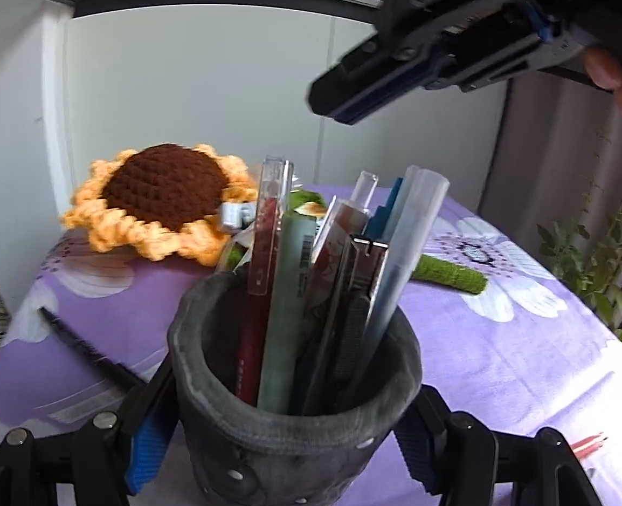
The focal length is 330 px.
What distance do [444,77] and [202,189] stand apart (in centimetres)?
22.2

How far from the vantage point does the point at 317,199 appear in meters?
0.38

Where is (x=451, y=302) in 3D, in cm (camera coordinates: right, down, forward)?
(12.8, 4.3, 27.9)

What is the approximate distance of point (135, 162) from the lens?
0.27 meters

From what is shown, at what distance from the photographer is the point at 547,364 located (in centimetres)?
21.4

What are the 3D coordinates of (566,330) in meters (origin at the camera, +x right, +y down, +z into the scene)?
(0.264, 0.074, 0.257)

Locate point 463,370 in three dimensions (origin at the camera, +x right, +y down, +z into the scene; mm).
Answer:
(110, 82, 207)

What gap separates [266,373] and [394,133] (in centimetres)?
72.3

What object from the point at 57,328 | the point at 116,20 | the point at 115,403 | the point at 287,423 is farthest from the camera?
the point at 116,20

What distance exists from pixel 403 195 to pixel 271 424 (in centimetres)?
6.5

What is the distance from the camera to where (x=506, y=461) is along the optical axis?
0.206ft

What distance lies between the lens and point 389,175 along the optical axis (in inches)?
30.18

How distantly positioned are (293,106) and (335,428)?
63.9 centimetres

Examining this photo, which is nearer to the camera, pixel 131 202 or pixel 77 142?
pixel 131 202

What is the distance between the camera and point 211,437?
0.217 ft

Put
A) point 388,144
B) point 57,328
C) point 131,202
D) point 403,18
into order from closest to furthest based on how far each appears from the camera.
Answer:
point 403,18, point 57,328, point 131,202, point 388,144

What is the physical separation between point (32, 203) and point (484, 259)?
2.459 ft

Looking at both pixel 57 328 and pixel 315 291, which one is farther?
pixel 57 328

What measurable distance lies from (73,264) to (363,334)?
0.28 metres

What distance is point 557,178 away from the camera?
675mm

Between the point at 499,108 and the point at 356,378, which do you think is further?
the point at 499,108

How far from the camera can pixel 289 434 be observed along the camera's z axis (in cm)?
6.2

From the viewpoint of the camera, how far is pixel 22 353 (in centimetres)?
15.3
